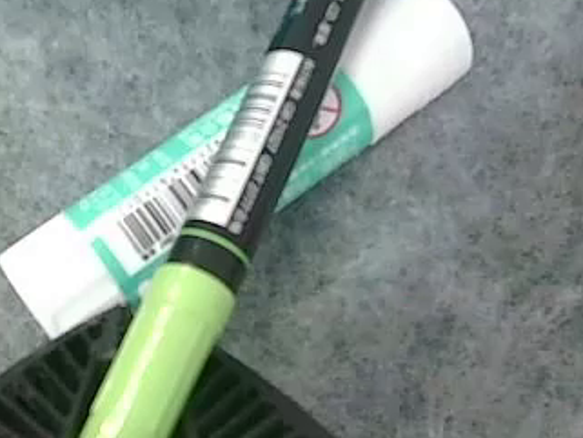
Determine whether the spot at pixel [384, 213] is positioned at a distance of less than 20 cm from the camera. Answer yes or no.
yes
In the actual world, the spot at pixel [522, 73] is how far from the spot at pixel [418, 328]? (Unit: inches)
Roughly 2 in.
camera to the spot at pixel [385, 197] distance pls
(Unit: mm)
About 147 mm.
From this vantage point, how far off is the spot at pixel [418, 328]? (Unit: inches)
I'd estimate 6 in.
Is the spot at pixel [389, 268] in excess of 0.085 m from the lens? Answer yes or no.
yes
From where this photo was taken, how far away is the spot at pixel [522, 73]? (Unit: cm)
I'd say 15 cm.
